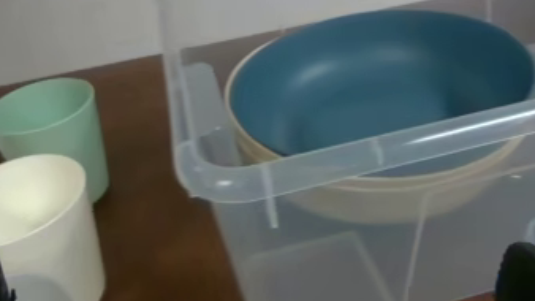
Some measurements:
To avoid a collision with the container at (447, 146), should the gripper sidestep left or right? Left
So to get the container at (447, 146) to the bowl at (375, 83), are we moving it closer to the camera or farther from the camera? Farther
Based on this photo, does the end effector appear right of the bowl at (375, 83)? Return a boolean. False
